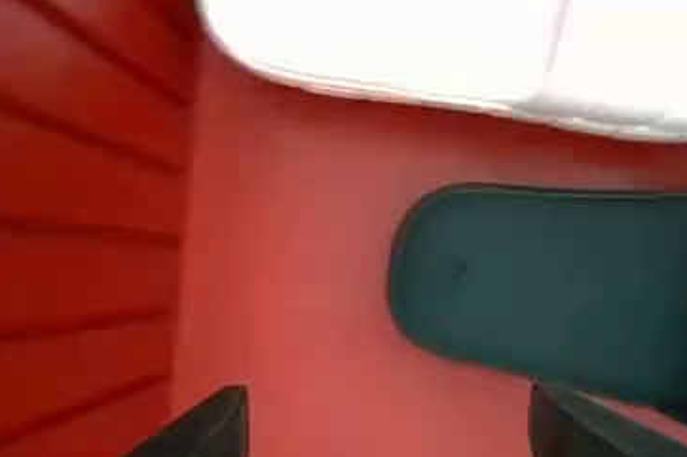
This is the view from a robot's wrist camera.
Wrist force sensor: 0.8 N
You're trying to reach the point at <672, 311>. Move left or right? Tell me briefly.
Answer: right
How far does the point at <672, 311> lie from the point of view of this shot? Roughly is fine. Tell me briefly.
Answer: It's roughly 227mm from the lens.
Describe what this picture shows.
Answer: A close view of a red surface beside a ridged red wall, with a dark rounded item and a bright white rounded item, and the gripper's fingertips at the bottom edge.
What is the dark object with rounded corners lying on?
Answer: A red surface
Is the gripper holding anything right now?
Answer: No, there is nothing held between its open fingers.
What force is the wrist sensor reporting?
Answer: The wrist sensor is reporting 0.8 N.
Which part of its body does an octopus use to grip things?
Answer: An octopus grips things with the suckers on its arms.
